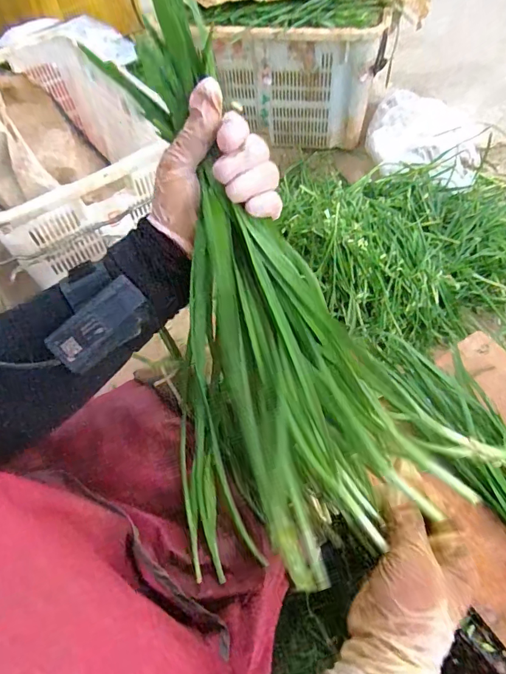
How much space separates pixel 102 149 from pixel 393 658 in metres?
1.48

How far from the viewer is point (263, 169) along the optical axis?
0.31m

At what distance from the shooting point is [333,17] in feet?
3.64

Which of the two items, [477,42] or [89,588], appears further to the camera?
[477,42]

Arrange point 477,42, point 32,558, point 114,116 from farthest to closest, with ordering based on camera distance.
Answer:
1. point 477,42
2. point 114,116
3. point 32,558

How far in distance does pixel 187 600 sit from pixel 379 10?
4.471ft

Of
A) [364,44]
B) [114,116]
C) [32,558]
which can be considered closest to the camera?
[32,558]

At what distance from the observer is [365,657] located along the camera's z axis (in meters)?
0.25

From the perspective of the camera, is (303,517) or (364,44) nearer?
(303,517)

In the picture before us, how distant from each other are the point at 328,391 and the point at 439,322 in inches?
29.47

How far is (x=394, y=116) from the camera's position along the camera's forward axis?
52.77 inches

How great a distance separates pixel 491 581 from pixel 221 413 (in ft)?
1.28

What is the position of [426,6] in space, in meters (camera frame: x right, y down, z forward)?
(0.484, -0.920, 1.198)

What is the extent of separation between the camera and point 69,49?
1102mm

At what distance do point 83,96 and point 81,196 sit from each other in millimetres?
608

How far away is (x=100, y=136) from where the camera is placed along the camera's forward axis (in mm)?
1328

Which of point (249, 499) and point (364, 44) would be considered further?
point (364, 44)

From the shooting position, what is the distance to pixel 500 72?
5.132 ft

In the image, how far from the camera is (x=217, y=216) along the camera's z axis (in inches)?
11.96

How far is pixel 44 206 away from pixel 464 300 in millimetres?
920

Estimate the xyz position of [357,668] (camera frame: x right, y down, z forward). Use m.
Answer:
(0.063, 0.202, 0.249)

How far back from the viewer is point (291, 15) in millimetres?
1077

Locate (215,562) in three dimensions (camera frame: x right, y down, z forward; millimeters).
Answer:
(-31, 188, 344)
